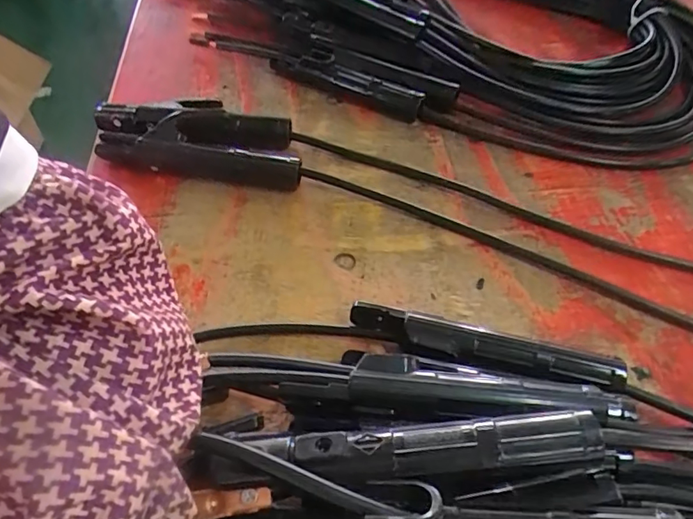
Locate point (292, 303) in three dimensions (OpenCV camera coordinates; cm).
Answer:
(-4.3, 3.5, 40.8)

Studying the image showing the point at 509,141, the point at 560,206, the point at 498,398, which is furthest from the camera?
the point at 509,141

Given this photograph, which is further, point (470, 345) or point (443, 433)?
point (470, 345)

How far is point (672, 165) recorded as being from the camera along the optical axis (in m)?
0.542

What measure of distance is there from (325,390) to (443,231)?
217 millimetres

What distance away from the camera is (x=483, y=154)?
0.532 m

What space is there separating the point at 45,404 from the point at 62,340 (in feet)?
0.128

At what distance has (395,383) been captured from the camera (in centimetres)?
29.9

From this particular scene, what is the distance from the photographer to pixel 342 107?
59.8cm

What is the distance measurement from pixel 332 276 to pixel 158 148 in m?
0.218

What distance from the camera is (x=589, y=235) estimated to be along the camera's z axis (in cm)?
46.2

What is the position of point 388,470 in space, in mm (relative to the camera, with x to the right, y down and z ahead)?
(20, 103, 249)

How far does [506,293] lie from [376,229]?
0.124 meters

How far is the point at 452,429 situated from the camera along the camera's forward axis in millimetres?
259

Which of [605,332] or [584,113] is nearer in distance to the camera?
[605,332]

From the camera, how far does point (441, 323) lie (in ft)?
1.208

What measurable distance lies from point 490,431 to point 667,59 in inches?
22.28

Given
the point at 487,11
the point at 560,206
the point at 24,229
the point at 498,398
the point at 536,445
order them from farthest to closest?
1. the point at 487,11
2. the point at 560,206
3. the point at 498,398
4. the point at 536,445
5. the point at 24,229

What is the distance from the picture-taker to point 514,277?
0.431 metres

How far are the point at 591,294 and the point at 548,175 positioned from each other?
0.148 meters

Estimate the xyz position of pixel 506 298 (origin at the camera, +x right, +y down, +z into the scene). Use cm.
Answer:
(13.0, 3.1, 41.5)

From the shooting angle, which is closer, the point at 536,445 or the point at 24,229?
the point at 24,229

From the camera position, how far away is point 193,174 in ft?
1.635
